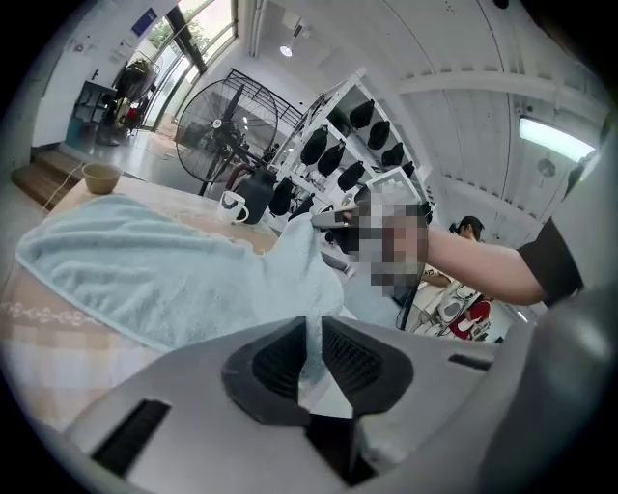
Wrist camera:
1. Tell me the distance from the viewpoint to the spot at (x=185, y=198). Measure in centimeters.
40.9 centimeters.
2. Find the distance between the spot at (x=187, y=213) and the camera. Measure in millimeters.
356 millimeters.
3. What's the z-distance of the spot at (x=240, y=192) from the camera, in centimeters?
49.7 centimeters.
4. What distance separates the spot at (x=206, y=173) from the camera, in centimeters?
87.4 centimeters.
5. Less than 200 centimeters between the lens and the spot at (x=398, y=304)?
Yep.
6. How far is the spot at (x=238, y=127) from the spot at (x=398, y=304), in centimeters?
196.8 centimeters.
